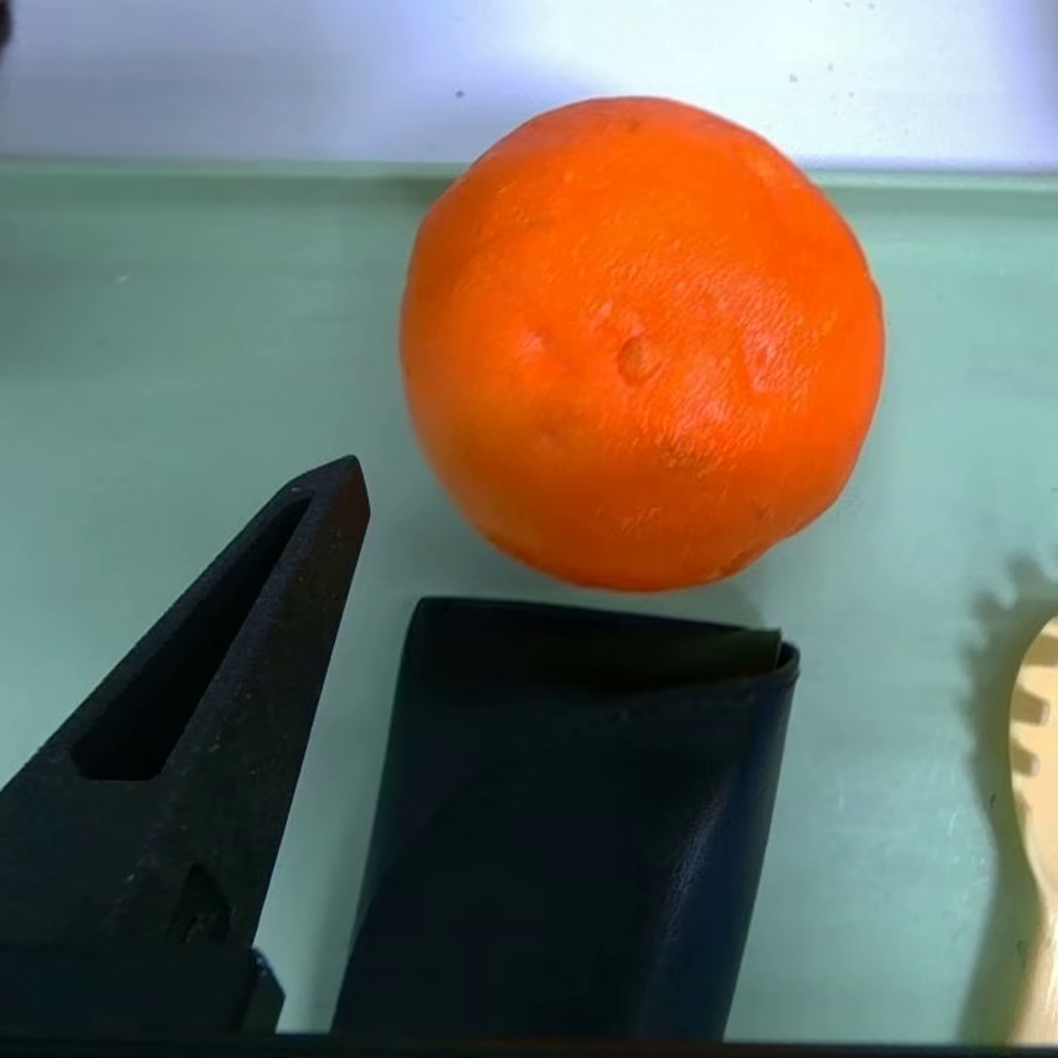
the orange/the tray farther from lens ... tray
the orange grasp width (metres) ... 0.063
